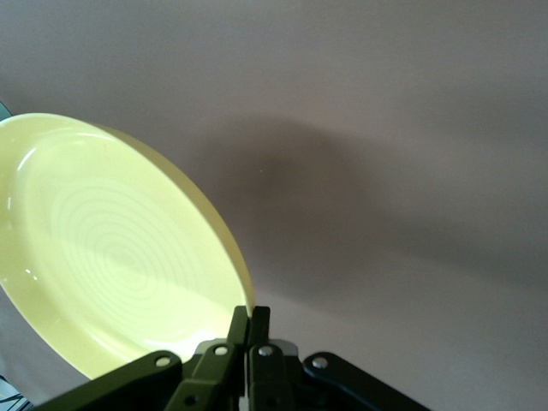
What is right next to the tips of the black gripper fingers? The rim of a yellow plate.
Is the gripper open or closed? The gripper is closed, with its two fingers close together.
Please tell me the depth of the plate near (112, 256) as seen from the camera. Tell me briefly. I'd say 19.1 centimetres.
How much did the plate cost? The photo can't show what the plate cost, so I can't tell.
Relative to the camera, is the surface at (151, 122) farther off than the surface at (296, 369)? Yes
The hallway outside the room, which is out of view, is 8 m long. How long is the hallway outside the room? The hallway is 8 m long.
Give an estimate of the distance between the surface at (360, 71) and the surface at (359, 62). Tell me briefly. Roughly 0.7 centimetres.
